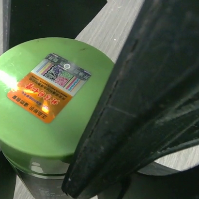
Q: What's the camera's distance to the spot at <66, 52>? Measure in m. Answer in a sentence.
A: Its depth is about 0.078 meters.
Q: So how far away from us is the spot at <113, 195> in this picture? Measure in m. Answer in a sentence.
A: I'd estimate 0.091 meters.
Q: The green lid @ <42, 98> — depth? Measure in m. Tell me briefly.
A: Approximately 0.063 meters.
Q: Which of the spot at <138, 161> and the spot at <52, 21> is at the front, depth-wise? Answer in a sentence.
A: The closer one is the spot at <138, 161>.
Q: Distance of the green lid @ <42, 98> relative to the dark bottle @ <47, 185>? Measure in m. Answer in a sentence.
A: It comes to 0.038 meters.
Q: i need the depth for the dark bottle @ <47, 185>
Measure in m. Tell me briefly.
A: Somewhere near 0.080 meters.
Q: How far does the camera sit from the spot at <76, 104>? Measure in m. Tell me briefly.
A: Looks like 0.064 meters.
